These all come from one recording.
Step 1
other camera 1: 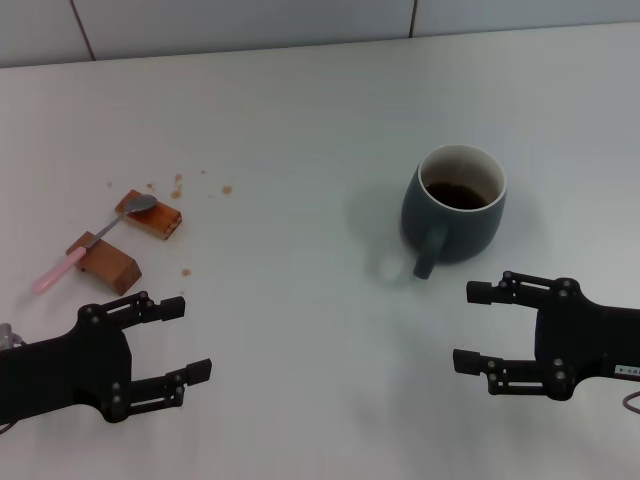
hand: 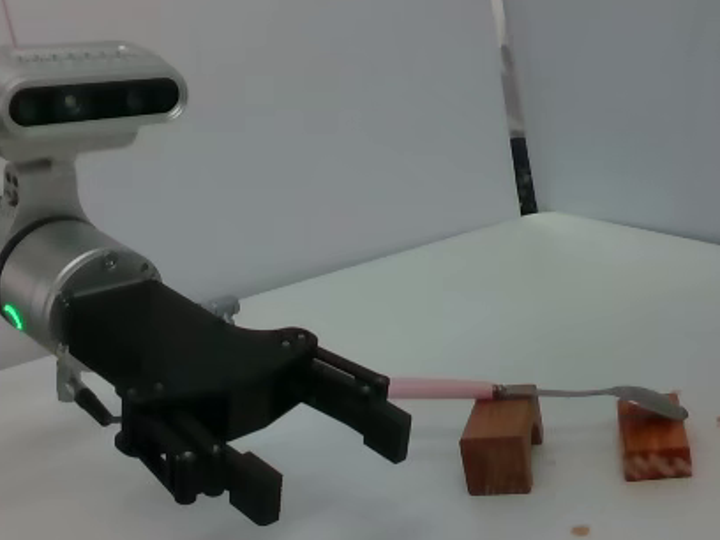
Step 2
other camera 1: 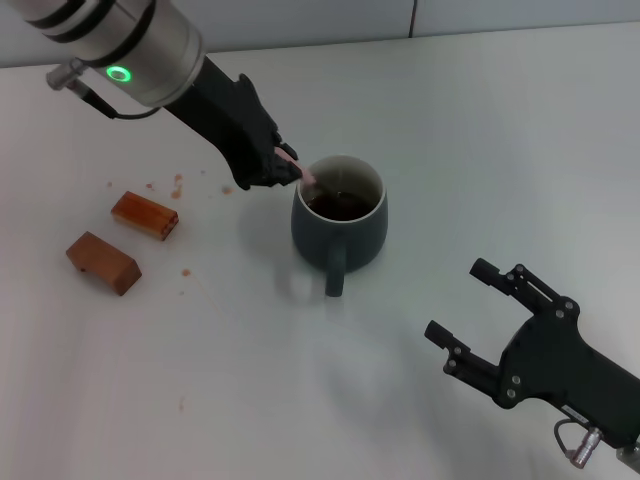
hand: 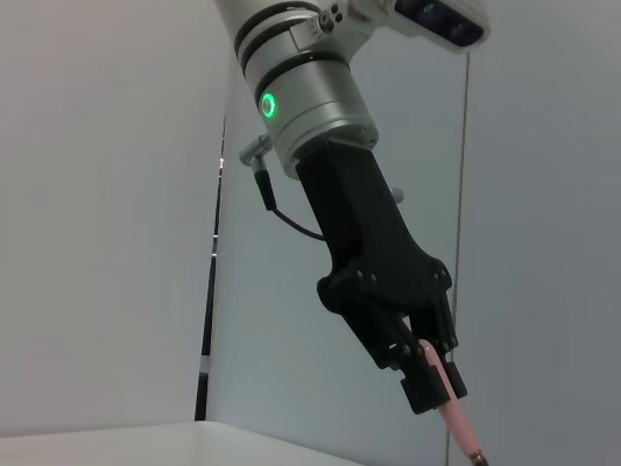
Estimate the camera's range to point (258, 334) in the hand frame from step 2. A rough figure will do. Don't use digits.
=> ninety-two centimetres
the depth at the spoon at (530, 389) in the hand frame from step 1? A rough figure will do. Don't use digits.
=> fifty-two centimetres
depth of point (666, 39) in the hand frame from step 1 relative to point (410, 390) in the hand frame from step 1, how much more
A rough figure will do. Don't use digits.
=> twenty-five centimetres
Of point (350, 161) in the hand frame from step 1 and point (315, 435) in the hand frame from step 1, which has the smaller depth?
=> point (315, 435) in the hand frame from step 1
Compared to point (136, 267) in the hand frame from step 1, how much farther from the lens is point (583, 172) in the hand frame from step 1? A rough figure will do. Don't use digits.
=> forty-six centimetres
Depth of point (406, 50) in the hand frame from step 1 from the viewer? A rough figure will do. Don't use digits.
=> ninety-two centimetres
